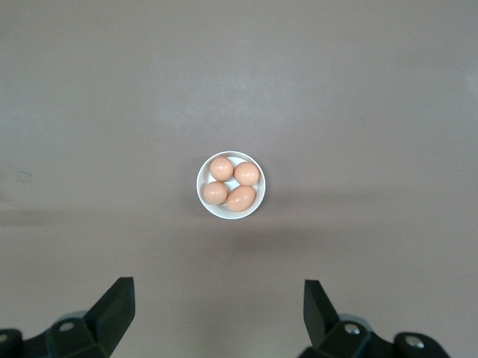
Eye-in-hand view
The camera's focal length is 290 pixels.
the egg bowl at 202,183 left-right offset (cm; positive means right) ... -5.5
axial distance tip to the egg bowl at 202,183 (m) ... 0.355
